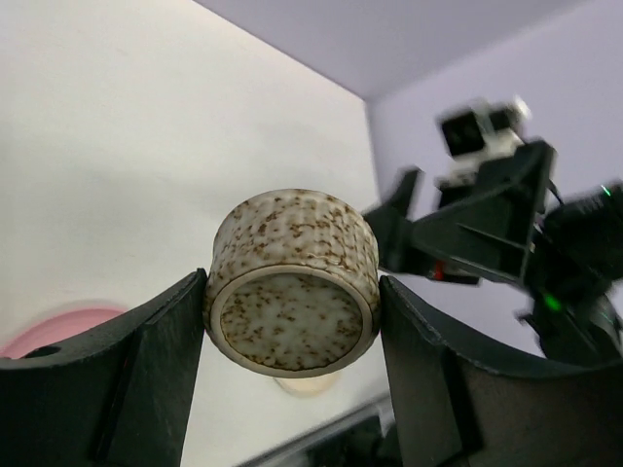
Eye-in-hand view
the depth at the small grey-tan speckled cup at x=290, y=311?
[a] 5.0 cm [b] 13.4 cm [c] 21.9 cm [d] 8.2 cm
[b]
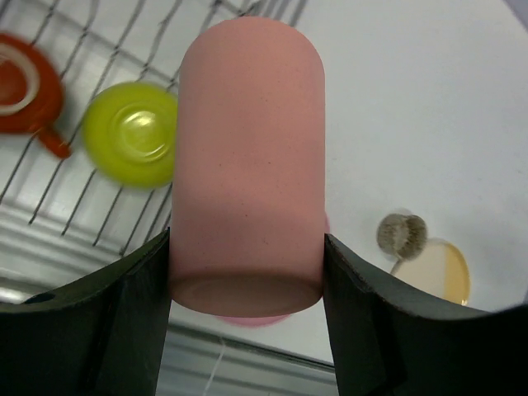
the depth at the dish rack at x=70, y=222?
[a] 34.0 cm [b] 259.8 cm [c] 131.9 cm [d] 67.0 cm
[a]
